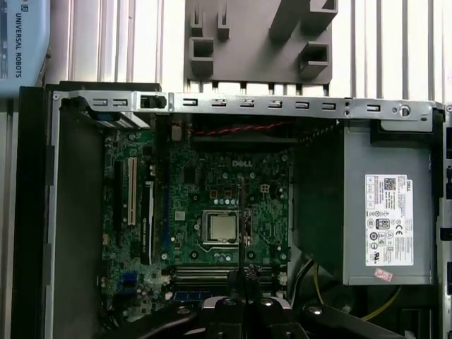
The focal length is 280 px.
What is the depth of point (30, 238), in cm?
20.8
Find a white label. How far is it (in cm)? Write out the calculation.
Location: (388, 226)
Edge pixels: (389, 175), (389, 265)
Span in the image = 265 - 175 = 90 px
True span ≈ 7.7 cm
Depth = focal length · true span / span in the image = 280 · 7.7 / 90 = 24.0 cm
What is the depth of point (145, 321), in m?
0.099
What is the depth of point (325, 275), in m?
0.387
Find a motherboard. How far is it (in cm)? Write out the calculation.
Location: (173, 215)
Edge pixels: (103, 223), (287, 229)
Span in the image = √((287 - 103)² + (229 - 223)²) = 184 px
True span ≈ 24.3 cm
Depth = focal length · true span / span in the image = 280 · 24.3 / 184 = 37.0 cm
